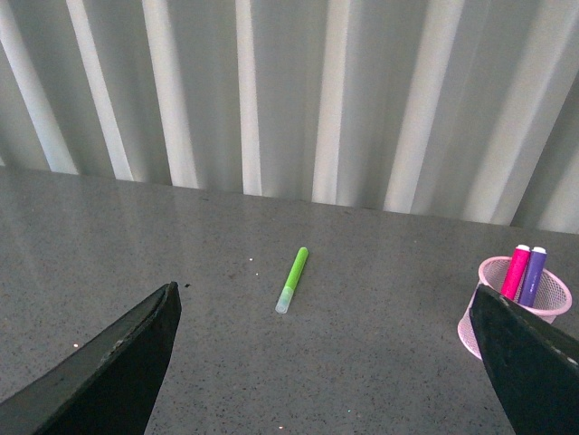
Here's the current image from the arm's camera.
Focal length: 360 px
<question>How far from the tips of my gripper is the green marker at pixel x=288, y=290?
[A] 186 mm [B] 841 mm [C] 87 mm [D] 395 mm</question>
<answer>D</answer>
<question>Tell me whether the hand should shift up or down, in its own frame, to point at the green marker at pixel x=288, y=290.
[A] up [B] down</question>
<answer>B</answer>
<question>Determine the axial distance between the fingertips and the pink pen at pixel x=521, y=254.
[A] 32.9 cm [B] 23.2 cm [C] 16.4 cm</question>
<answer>B</answer>
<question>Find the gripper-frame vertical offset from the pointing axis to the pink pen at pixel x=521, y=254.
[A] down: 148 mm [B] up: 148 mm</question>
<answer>A</answer>
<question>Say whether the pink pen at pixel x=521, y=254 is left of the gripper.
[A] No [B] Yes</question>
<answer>A</answer>
